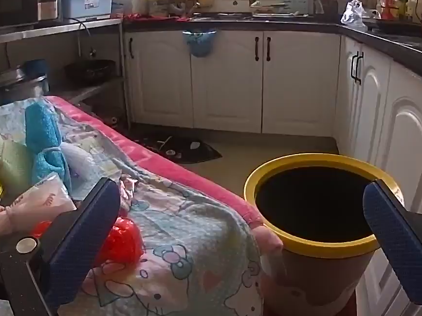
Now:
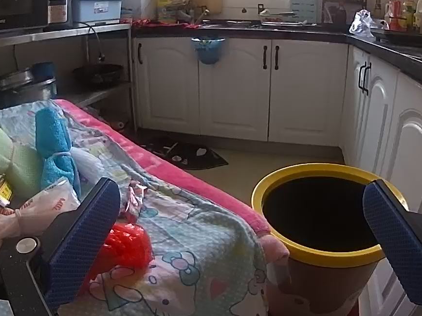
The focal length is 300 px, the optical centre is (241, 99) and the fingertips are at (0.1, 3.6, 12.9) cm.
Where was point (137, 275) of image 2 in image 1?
[128, 269]
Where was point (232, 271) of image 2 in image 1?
[226, 263]
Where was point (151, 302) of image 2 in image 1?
[142, 296]
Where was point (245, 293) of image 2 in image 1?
[239, 285]
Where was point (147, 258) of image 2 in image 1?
[138, 252]
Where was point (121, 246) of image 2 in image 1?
[111, 240]
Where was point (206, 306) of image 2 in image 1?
[200, 299]
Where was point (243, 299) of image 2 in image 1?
[237, 291]
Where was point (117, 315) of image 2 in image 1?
[109, 310]
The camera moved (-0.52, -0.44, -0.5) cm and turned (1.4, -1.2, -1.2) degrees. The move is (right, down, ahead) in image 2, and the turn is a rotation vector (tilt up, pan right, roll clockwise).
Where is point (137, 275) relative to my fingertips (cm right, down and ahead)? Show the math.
Same point in image 1: (128, 269)
Lens distortion: too large to triangulate
Estimated depth ≈ 24.2 cm
Right of the camera ≈ -10.2 cm
Down from the camera ≈ 17.2 cm
From the fingertips = (right, down, depth) - fingertips = (-10.2, 17.2, 24.2) - (0.1, 3.6, 12.9) = (-10.3, 13.6, 11.3) cm
Between the fingers? no
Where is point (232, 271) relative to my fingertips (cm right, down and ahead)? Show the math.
Same point in image 1: (226, 263)
Lens distortion: too large to triangulate
Estimated depth ≈ 29.3 cm
Right of the camera ≈ -1.0 cm
Down from the camera ≈ 19.1 cm
From the fingertips = (right, down, depth) - fingertips = (-1.0, 19.1, 29.3) - (0.1, 3.6, 12.9) = (-1.1, 15.5, 16.4) cm
Between the fingers? no
